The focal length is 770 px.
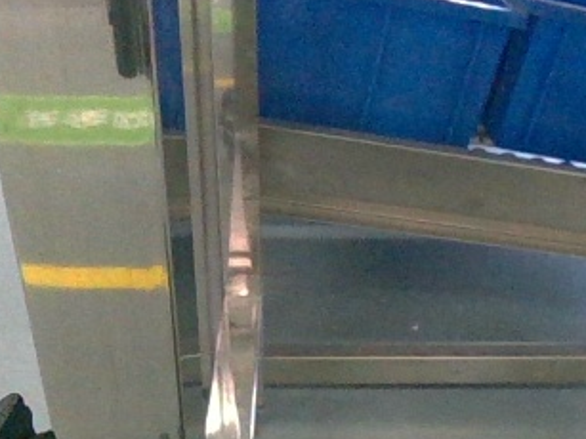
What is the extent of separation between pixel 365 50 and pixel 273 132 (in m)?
0.133

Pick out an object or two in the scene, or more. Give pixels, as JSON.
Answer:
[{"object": "steel rack post", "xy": [84, 258]}]

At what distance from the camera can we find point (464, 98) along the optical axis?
0.862 meters

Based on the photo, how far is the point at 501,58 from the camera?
2.925 ft

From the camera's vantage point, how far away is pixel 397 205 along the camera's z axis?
0.868m

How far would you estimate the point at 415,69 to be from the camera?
2.769 feet

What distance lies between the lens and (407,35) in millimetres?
825

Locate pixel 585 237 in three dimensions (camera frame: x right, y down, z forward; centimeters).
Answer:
(33.7, 2.1, 88.9)

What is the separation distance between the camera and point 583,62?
84.8 centimetres

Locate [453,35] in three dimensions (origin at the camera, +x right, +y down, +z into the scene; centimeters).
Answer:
(16.9, -19.6, 82.6)

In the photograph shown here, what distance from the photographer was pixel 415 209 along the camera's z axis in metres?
0.869

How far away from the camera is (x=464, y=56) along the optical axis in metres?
0.837
